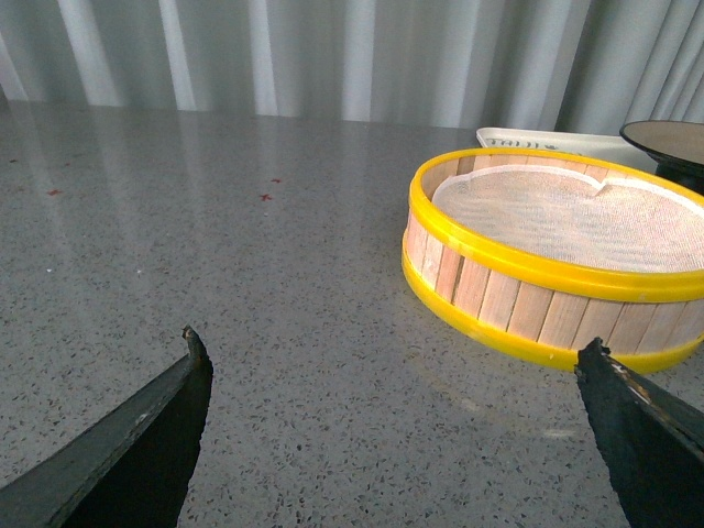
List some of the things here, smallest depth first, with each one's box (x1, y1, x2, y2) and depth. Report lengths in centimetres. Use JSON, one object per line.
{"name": "yellow wooden oval basket", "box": [403, 148, 704, 373], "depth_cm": 24.8}
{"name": "white plastic tray", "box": [476, 128, 657, 174], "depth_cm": 68.8}

